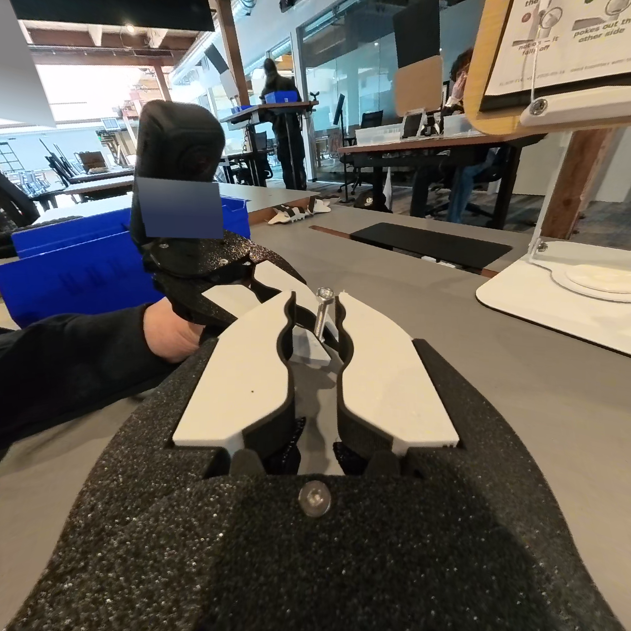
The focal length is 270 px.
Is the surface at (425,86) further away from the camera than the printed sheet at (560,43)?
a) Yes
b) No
a
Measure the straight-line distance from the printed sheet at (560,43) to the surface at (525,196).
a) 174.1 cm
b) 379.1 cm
b
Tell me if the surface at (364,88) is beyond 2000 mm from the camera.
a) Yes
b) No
a
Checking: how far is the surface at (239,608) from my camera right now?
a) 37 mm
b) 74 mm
a
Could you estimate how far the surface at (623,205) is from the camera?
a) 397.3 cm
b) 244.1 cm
b
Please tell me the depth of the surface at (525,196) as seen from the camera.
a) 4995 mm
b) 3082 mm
b
